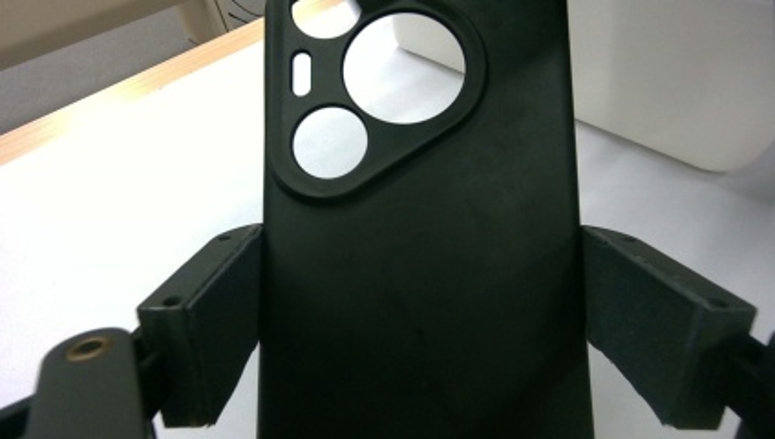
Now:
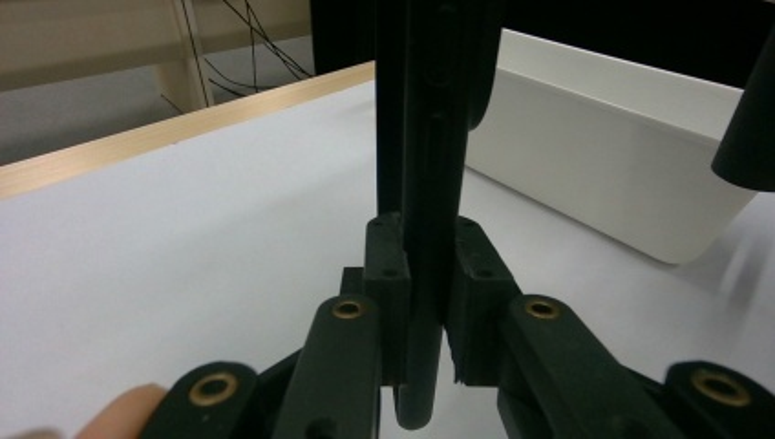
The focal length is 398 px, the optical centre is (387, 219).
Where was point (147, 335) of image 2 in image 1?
[130, 289]
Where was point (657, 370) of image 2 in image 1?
hidden
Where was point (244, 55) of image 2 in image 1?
out of view
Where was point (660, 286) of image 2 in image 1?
[700, 201]
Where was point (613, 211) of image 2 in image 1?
[643, 114]
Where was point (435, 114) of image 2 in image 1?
moved
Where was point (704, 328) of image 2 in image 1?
[752, 248]
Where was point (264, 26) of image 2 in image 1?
out of view
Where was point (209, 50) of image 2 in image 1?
out of view
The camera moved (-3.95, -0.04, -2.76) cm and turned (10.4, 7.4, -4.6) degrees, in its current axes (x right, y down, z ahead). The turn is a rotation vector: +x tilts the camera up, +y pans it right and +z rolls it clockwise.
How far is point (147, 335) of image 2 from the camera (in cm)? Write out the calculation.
In image 1: (130, 289)
Lens distortion: small
Without the rotation = (130, 289) rotated by (-10.4, -7.4, 4.6) degrees = (26, 352)
Shift in x = 26 - 147 = -121 px
Pixels from centre = 26 - 387 = -361 px
Depth = (focal length * move right - pixels from centre * move ahead) / shift = (398 * (-3.95) - (-361) * (-2.76)) / (-121) = (-1572.1 - 996.36) / (-121) = -2568.46 / (-121) = 21.2 cm
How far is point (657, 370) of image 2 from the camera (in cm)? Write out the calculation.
In image 1: hidden, so can't triangulate
Depth: about 21.4 cm
